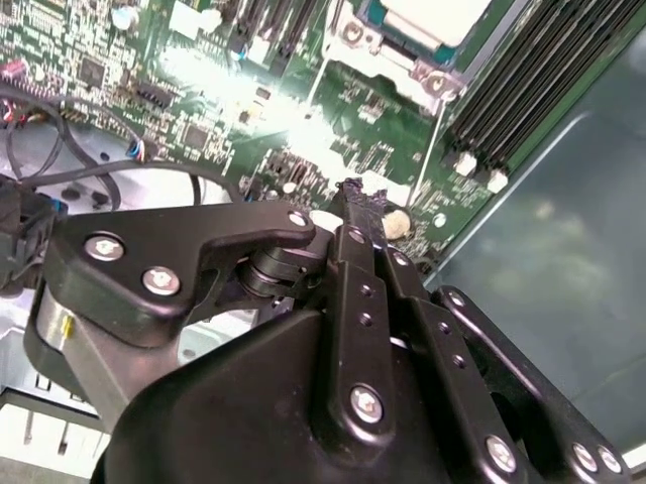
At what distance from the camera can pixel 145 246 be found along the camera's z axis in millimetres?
76

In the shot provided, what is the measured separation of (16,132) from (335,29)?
19.2cm

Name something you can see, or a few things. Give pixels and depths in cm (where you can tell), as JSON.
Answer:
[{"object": "cpu cover", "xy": [380, 56], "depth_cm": 18.5}, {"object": "thin wire lever", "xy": [431, 147]}]

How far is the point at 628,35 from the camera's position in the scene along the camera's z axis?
17.9 cm

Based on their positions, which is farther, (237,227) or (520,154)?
(520,154)

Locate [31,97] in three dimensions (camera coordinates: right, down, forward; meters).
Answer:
(-0.150, -0.074, 0.204)

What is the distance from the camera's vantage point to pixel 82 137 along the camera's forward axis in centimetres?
23.5

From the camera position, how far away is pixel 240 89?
203mm

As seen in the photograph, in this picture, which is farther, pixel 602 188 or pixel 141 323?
pixel 602 188

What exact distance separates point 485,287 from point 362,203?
9.3 cm

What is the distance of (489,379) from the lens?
10.4 cm

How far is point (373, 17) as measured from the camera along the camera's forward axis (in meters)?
0.18

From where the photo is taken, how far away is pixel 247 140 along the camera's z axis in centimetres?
21.9

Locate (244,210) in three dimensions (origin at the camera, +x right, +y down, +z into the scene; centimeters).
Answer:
(-2.0, -0.8, 10.7)

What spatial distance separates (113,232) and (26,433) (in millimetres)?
538

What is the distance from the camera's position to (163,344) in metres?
0.07

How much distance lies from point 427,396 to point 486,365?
0.108 ft

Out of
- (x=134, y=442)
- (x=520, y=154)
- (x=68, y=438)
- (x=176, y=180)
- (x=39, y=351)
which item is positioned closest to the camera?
(x=134, y=442)
